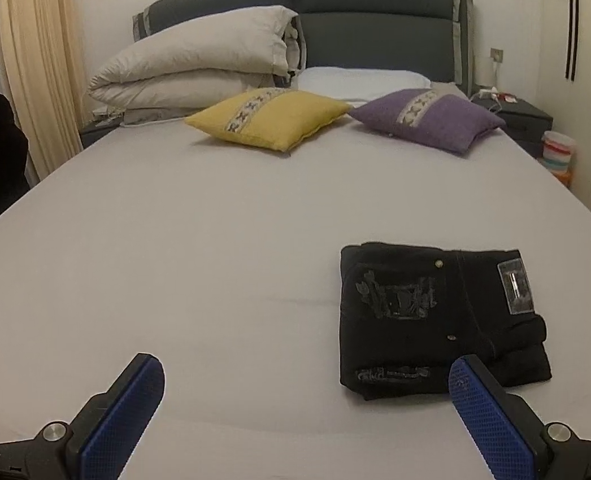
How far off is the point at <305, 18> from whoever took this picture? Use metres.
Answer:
1.53
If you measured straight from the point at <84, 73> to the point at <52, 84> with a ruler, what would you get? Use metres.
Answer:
0.32
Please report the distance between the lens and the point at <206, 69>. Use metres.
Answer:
1.27
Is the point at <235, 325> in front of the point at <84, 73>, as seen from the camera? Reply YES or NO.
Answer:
YES.
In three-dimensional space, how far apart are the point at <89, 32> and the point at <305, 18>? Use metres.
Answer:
1.42
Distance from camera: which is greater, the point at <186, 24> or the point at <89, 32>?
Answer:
point at <89, 32>
